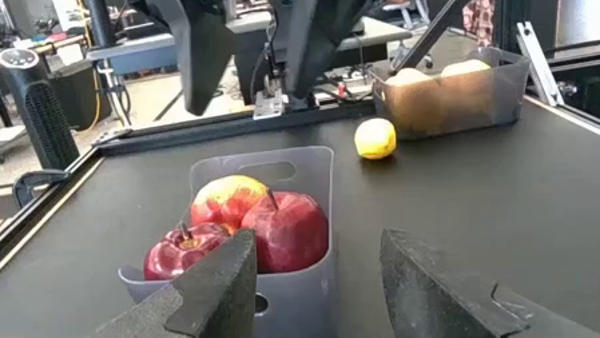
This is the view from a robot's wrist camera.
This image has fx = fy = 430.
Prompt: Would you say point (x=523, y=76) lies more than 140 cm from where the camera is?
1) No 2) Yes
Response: 1)

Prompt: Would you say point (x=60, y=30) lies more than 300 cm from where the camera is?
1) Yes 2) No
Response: 1)

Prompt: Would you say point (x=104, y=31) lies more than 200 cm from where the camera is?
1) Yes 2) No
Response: 2)

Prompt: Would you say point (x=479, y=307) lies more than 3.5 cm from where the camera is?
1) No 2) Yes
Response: 2)

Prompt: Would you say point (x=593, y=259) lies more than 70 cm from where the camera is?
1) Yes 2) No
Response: 2)

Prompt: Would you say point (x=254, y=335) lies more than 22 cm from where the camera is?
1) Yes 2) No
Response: 1)

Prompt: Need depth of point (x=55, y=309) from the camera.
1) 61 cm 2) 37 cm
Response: 2)

